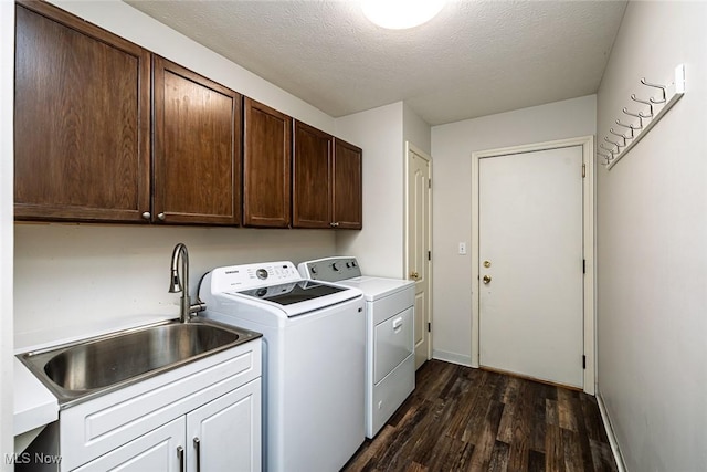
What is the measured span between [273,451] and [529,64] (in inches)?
105

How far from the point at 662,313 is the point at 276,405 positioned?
1.55 metres

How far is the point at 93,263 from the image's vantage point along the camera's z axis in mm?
1430

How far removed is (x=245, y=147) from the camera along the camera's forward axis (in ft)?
5.61

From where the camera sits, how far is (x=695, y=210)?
0.86 metres

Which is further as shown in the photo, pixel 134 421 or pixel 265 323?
pixel 265 323

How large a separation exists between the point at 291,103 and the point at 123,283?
1.74 m

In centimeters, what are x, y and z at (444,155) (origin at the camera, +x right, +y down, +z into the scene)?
(93, -83, 313)

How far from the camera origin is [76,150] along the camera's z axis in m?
1.11

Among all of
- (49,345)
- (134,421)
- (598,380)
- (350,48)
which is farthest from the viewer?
(598,380)

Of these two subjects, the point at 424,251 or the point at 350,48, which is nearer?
the point at 350,48

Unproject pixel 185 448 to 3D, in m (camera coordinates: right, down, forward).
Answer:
(-0.60, 0.75, 1.08)

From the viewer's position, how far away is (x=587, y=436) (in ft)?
6.39

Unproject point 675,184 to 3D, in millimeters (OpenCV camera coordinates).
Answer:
(1048, -169, 995)

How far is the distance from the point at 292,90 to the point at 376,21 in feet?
3.56

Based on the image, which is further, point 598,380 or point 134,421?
point 598,380

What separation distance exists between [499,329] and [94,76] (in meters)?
3.24

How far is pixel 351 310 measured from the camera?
173 centimetres

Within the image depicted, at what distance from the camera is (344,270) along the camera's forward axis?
257cm

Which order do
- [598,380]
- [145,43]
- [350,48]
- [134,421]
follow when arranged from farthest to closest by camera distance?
[598,380], [350,48], [145,43], [134,421]

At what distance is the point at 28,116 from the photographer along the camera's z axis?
1006mm

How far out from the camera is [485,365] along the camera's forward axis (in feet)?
9.55

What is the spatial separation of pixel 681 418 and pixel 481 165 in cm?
235
